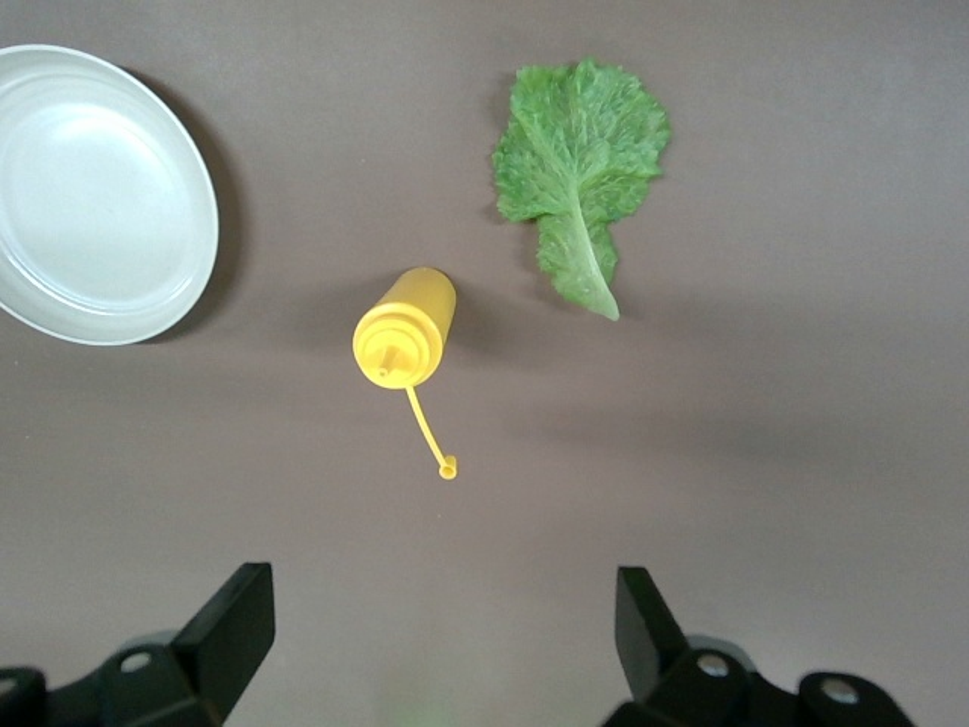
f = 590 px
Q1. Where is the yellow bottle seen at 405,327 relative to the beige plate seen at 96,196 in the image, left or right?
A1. right

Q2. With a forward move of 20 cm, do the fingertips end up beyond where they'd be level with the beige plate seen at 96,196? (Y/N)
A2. N

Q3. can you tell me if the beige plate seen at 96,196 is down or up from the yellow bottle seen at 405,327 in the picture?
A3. up

